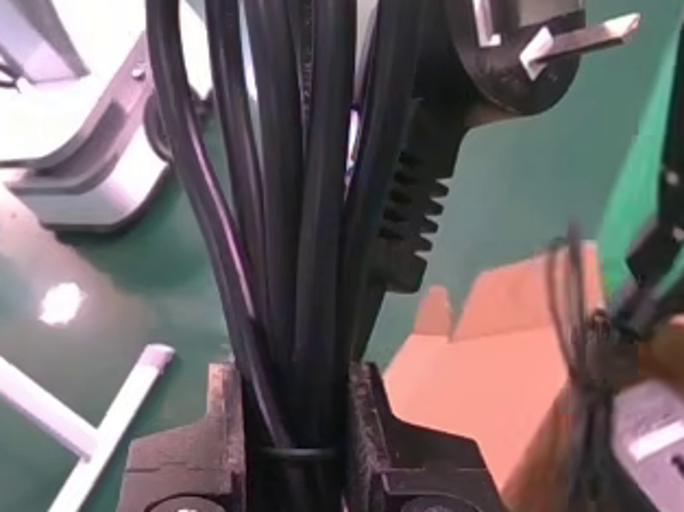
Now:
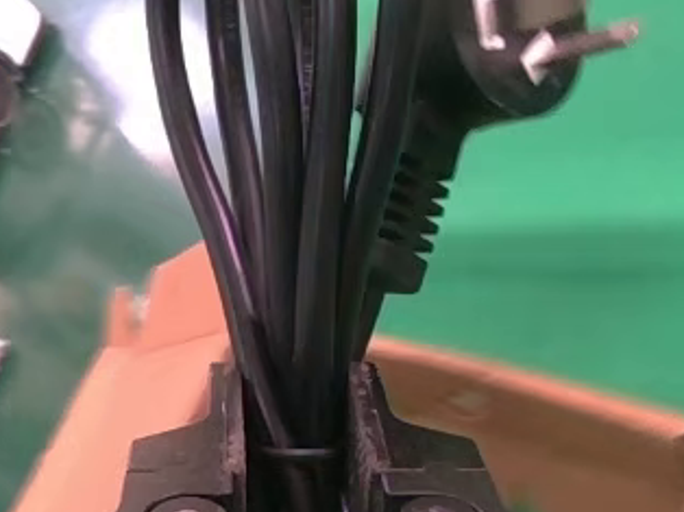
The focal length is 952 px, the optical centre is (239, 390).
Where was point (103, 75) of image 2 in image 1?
hidden
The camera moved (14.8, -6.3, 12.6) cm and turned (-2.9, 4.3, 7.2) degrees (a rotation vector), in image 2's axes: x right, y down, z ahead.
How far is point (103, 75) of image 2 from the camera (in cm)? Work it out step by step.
Same point in image 1: hidden, so can't triangulate
Depth by eye ≈ 215.0 cm
